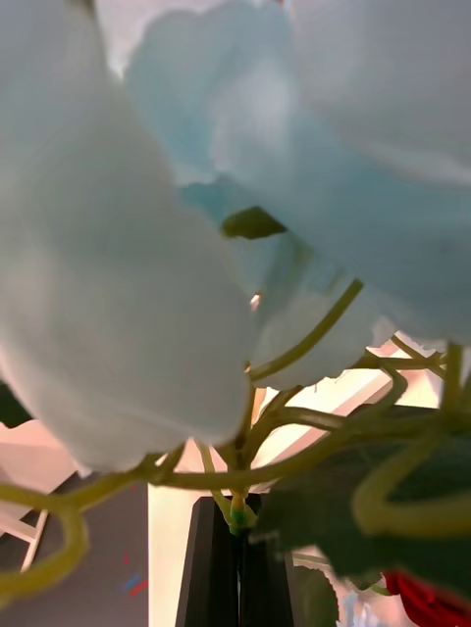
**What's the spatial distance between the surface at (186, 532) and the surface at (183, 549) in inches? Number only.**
1.1

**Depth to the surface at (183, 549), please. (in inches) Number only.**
22.5

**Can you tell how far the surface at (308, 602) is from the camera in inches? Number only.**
13.6

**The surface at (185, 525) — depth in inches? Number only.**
23.9

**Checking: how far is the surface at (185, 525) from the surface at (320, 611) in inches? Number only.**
12.3

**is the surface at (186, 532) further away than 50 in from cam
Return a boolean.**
False

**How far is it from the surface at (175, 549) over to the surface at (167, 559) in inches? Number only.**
0.8

